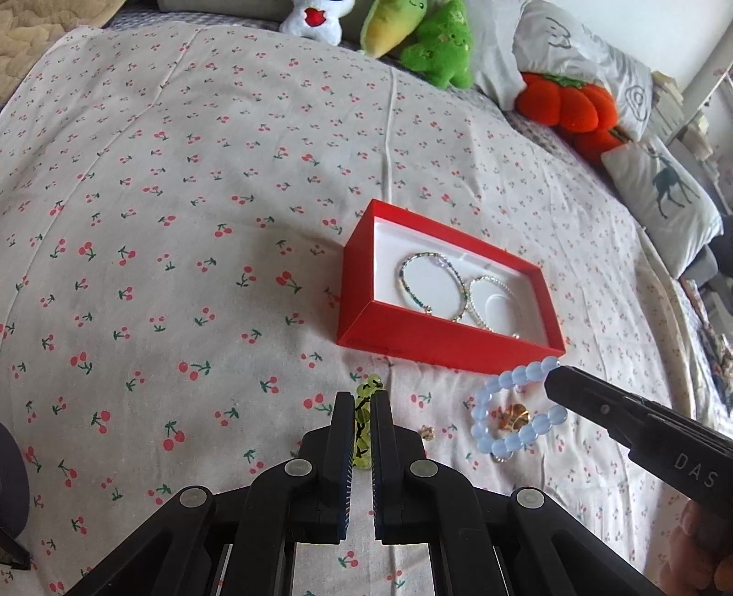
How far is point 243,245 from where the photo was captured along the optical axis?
23.7cm

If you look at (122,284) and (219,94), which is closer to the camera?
(122,284)

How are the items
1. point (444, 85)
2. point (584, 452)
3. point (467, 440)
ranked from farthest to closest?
point (444, 85), point (584, 452), point (467, 440)

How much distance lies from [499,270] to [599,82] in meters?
0.960

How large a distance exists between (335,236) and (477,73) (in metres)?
0.672

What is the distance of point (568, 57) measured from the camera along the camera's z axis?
656 mm

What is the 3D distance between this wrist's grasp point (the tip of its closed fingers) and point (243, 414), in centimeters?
9.4

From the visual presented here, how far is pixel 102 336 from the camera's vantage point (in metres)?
0.165

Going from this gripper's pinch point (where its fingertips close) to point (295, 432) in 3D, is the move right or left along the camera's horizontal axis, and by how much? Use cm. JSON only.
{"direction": "left", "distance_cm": 4.3}

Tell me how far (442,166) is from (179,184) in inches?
12.40

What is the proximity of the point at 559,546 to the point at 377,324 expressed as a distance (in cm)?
16.9

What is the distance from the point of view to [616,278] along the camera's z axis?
0.480 m

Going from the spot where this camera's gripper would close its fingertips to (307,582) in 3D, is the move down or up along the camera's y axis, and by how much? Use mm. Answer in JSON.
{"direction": "down", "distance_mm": 117}

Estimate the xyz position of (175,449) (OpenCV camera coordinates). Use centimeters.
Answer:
(-10.8, 7.9, 15.7)

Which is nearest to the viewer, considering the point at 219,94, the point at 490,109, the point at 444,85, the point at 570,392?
the point at 570,392

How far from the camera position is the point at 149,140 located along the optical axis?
0.256 m

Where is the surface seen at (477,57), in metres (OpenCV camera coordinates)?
(0.253, -0.576, 0.589)

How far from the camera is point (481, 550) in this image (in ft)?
0.163

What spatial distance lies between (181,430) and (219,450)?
0.025 meters

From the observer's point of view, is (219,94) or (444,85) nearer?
(219,94)

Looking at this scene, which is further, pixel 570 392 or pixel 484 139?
pixel 484 139

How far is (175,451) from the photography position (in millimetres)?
156

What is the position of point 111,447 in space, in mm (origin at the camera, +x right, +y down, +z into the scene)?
(-146, 79, 139)

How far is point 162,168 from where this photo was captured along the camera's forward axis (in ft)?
0.809

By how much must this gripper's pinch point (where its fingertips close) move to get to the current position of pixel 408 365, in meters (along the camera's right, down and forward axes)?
(0.031, 0.007, 0.113)

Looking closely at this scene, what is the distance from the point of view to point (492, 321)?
263mm

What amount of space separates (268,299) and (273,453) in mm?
102
